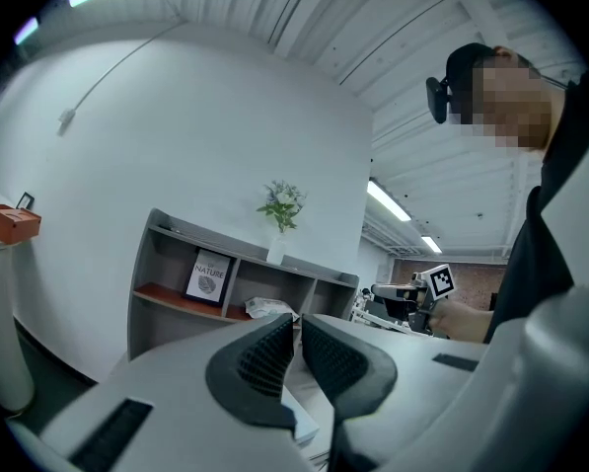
Q1. is the spot at pixel <347, 190> behind the spot at pixel <190, 290> depth-wise
Return a boolean.
A1. true

Q2. checking depth order, the spot at pixel <388, 164> or the spot at pixel <312, 229> nearer the camera?
A2. spot at pixel <312, 229>

Q3. How distant is the spot at pixel <190, 290> from the spot at pixel <212, 209> in mm?
A3. 322

Q4. Find the distance between the spot at pixel <212, 209> and the camera. Measure in mm.
A4. 556

